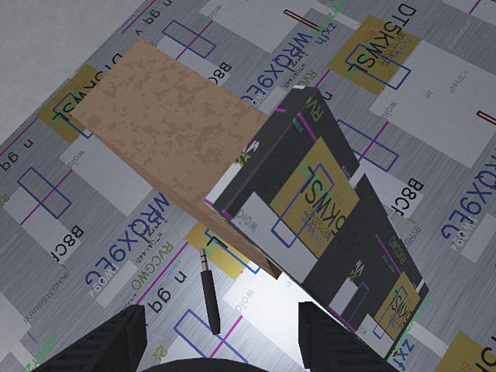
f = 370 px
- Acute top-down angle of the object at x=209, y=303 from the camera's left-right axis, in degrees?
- 78°
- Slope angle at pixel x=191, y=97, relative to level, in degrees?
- 0°
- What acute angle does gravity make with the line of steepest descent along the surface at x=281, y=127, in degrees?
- 58°
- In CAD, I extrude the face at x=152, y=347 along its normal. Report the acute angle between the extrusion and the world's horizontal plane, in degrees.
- 90°
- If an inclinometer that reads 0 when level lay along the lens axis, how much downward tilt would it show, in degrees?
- 70°
